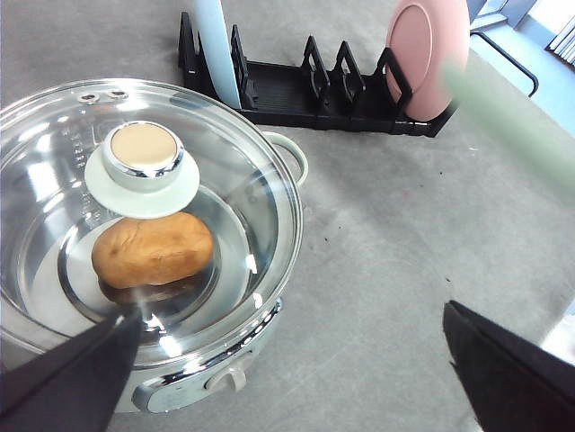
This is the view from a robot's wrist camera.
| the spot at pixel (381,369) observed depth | 43 cm |
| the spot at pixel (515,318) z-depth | 52 cm |
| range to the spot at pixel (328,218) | 52 cm |
